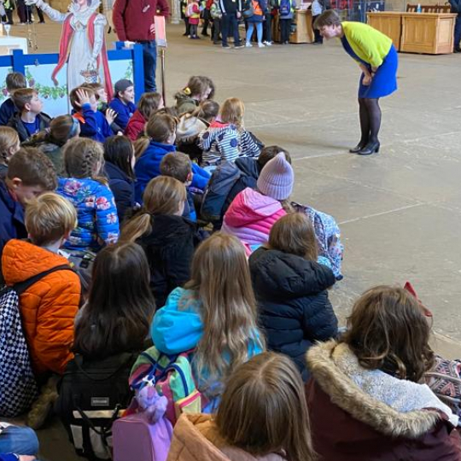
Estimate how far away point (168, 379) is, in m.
2.586
